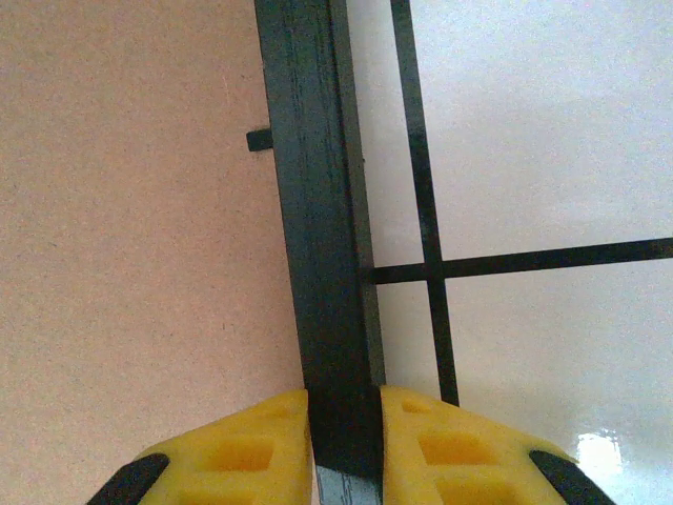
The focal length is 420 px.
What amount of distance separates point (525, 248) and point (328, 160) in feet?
0.148

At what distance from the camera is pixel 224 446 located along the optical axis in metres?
0.070

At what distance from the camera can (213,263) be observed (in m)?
0.109

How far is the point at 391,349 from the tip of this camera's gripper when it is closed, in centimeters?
1.7

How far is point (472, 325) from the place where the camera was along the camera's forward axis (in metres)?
0.092

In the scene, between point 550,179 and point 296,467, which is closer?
point 296,467

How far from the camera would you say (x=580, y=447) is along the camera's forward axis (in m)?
0.089

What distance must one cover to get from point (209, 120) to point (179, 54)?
0.018m

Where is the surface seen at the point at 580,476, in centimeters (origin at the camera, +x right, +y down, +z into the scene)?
(3.4, 3.0, 5.7)

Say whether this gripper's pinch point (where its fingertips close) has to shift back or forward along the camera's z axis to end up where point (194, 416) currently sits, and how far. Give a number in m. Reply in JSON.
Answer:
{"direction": "forward", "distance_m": 0.025}

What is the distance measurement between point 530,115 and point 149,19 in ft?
0.306

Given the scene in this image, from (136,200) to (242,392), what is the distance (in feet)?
0.196

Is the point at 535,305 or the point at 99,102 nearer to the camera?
the point at 535,305

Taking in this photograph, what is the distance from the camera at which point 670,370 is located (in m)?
0.083

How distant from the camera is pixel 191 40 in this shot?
101mm

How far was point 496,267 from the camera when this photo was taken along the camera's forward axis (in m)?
0.089

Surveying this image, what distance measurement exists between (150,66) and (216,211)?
40mm

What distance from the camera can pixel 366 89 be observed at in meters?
0.091

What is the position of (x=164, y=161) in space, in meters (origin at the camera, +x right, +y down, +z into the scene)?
(-0.045, -0.025, 0.108)

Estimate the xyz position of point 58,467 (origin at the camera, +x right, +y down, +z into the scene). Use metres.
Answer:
(-0.093, 0.071, 0.138)

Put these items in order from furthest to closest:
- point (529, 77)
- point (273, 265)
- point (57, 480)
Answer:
point (57, 480), point (273, 265), point (529, 77)

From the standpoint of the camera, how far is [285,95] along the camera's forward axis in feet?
0.271

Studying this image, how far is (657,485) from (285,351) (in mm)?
86

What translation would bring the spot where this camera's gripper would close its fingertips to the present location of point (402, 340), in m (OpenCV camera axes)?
(0.013, -0.015, 0.004)

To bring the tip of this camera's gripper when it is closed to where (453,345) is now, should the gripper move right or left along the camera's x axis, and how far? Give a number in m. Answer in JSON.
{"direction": "right", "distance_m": 0.025}

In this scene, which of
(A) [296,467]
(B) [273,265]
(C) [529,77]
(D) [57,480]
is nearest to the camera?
(A) [296,467]

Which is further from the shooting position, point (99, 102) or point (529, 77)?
point (99, 102)
